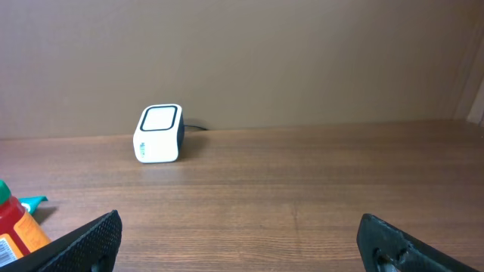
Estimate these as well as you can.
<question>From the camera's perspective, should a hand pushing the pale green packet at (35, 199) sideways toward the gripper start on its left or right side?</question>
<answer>Left</answer>
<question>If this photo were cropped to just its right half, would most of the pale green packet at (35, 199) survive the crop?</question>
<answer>No</answer>
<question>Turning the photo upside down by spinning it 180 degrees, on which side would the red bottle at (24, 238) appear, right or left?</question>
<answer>Right</answer>
